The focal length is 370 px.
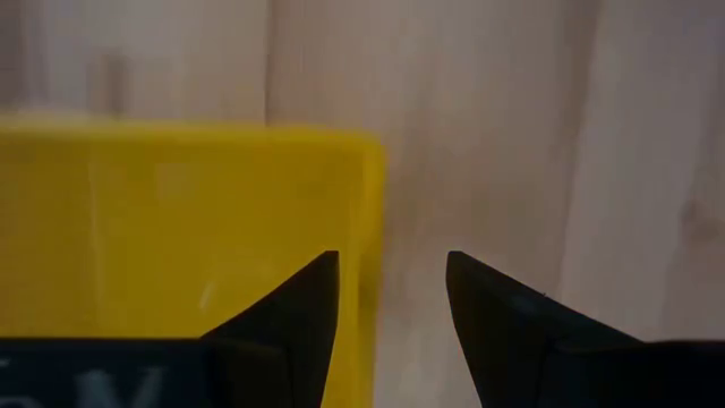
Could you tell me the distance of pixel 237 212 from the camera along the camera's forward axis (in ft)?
0.554

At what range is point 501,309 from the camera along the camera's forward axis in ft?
0.240

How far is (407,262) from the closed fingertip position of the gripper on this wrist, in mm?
72

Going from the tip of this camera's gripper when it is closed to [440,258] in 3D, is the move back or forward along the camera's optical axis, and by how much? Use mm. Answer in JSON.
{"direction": "forward", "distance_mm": 69}

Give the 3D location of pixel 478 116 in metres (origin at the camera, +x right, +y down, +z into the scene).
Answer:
(0.052, -0.042, 0.168)

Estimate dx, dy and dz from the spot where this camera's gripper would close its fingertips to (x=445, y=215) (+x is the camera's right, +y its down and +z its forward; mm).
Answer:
(28, -15, 65)

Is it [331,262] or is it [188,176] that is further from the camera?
[188,176]

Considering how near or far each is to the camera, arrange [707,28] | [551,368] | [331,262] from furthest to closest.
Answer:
1. [707,28]
2. [331,262]
3. [551,368]

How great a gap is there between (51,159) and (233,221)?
0.301 ft

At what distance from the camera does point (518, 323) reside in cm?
6.7

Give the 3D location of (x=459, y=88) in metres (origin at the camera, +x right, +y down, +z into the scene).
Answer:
(0.043, -0.054, 0.167)

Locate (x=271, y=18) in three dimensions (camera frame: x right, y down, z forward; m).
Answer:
(-0.044, -0.088, 0.171)

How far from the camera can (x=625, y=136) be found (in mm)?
163

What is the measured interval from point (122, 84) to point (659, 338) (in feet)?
0.950

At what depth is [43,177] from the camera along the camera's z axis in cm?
17.1

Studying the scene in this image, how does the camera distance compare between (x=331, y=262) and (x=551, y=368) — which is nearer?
(x=551, y=368)

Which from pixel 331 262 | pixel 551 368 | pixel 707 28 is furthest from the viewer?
pixel 707 28

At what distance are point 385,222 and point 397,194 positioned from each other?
0.015 m

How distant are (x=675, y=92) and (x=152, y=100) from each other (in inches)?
9.56

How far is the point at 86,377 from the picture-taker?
0.034 metres

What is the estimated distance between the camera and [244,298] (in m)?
0.177

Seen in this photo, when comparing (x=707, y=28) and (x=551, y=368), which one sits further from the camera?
(x=707, y=28)

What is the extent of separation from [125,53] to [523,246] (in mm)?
216

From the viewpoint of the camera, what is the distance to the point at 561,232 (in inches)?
6.75

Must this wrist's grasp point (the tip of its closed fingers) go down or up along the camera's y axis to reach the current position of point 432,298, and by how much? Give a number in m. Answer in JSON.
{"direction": "down", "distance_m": 0.026}

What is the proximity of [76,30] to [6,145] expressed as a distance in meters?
0.065

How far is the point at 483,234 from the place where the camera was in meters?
0.175
